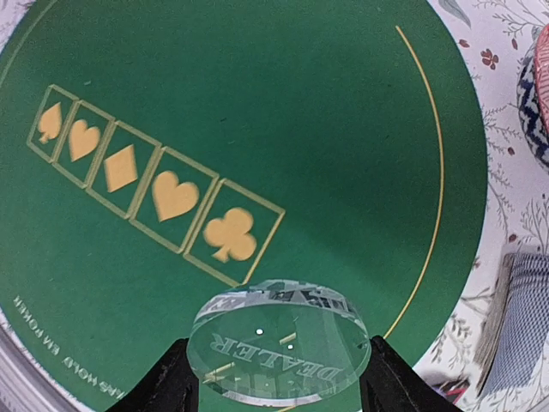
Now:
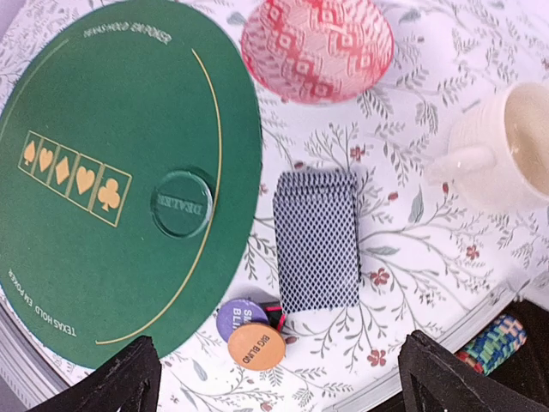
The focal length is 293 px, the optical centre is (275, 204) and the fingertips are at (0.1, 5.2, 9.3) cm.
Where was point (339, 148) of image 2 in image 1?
[545, 225]
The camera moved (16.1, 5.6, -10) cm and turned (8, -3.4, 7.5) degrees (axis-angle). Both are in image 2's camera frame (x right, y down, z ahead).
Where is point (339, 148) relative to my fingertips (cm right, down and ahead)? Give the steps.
In image 1: (545, 225)
Lens distortion: too large to triangulate
Depth ~ 24.2 cm
Right of the camera = (x - centre x) * depth / focal length = (339 - 275) * 24.2 / 293 = 5.3 cm
Down from the camera = (y - centre y) * depth / focal length = (148 - 204) * 24.2 / 293 = -4.6 cm
From the fingertips = (right, down, depth) - fingertips = (5.3, -4.6, 24.2) - (0.1, 5.2, 9.3) = (5.2, -9.8, 14.9) cm
If I closed now, would that point be between the fingertips? no
